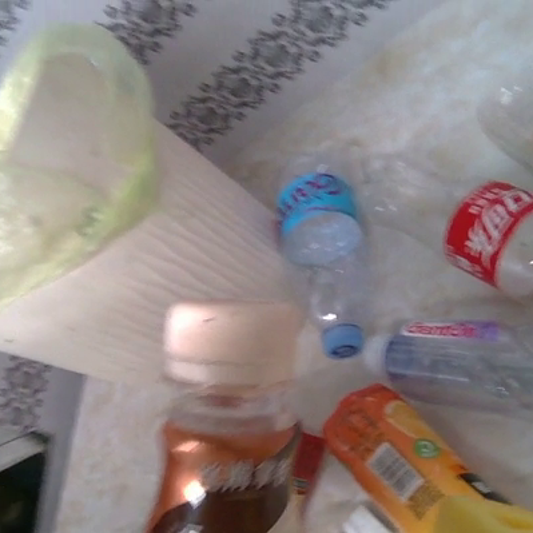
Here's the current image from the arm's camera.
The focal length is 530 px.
[request] Distance the end effector must still advance to draw level with the cream-yellow bin seen at (40, 186)?
[1] 41 cm
[2] 26 cm
[reply] 2
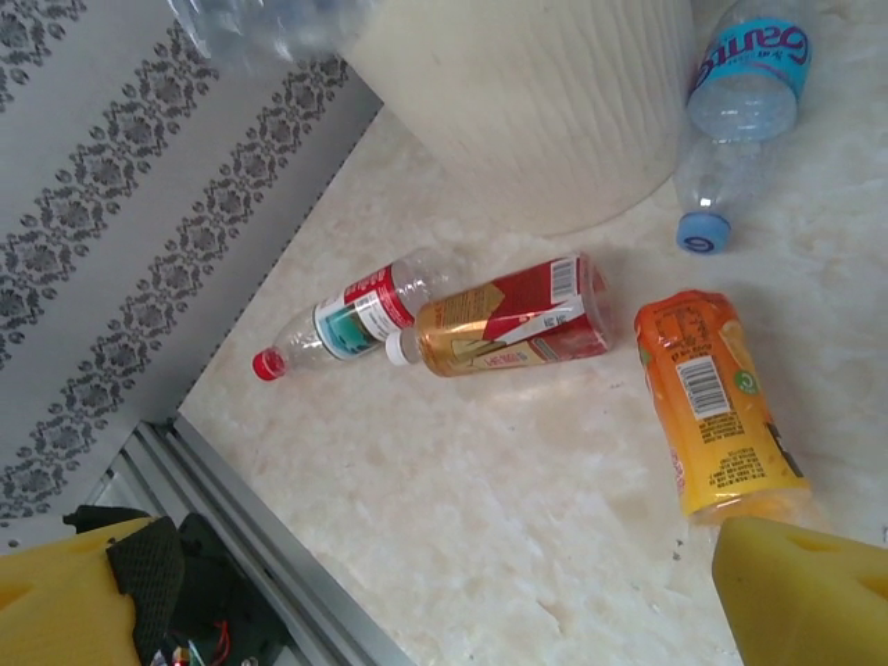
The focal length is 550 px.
[request] Distance the end effector must still advance to draw level with the orange bottle seen at (715, 403)?
[1] 5 cm
[2] 17 cm
[3] 33 cm
[4] 9 cm
[reply] 2
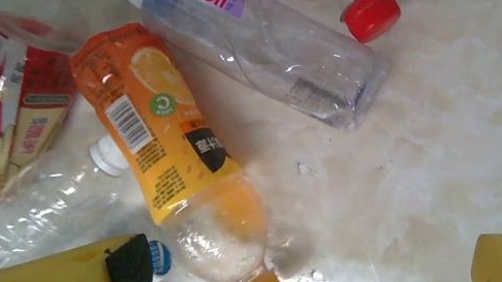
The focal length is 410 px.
[request] Distance the end effector must still advance to draw level with the orange-labelled juice bottle seen at (164, 138)?
[1] 7 cm
[2] 14 cm
[reply] 2
